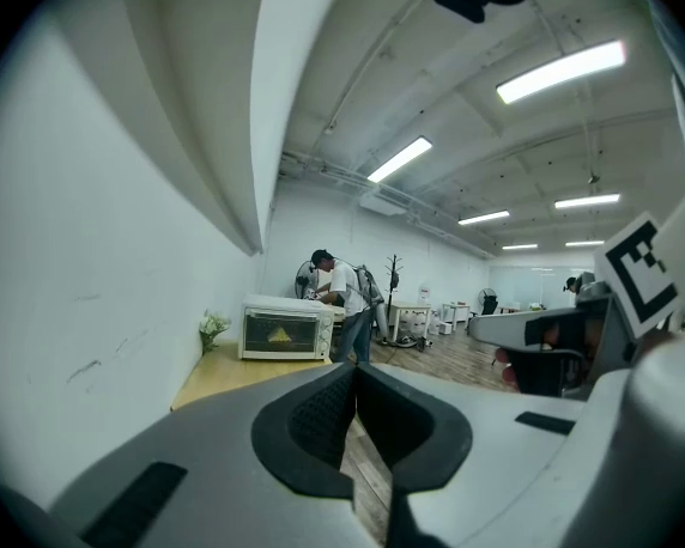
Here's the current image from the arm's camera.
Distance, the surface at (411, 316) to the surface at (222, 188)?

about 4.53 m

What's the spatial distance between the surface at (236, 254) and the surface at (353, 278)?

about 1.11 m

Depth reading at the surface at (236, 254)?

about 1.40 m

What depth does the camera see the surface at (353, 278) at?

about 1.82 m

